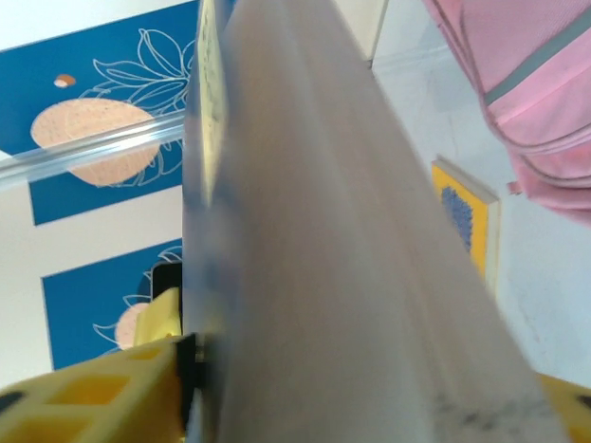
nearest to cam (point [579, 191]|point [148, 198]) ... point [579, 191]
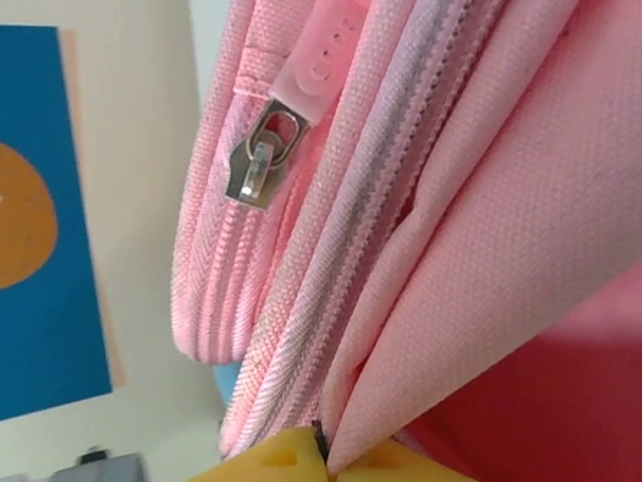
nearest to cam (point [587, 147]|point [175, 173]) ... point [587, 147]
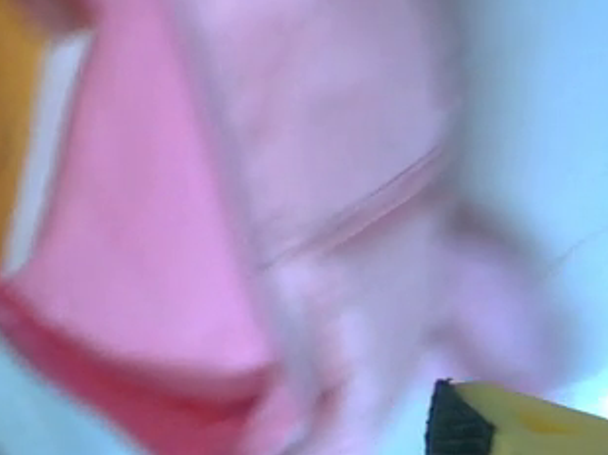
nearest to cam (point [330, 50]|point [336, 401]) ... point [330, 50]
